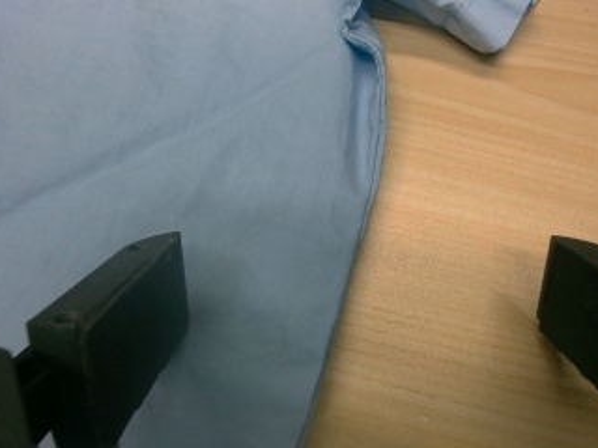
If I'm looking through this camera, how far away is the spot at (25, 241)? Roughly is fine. approx. 12 cm
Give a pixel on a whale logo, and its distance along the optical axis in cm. no whale logo visible
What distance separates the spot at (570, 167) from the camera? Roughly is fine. approx. 12 cm
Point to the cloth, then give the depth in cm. (118, 140), 13 cm
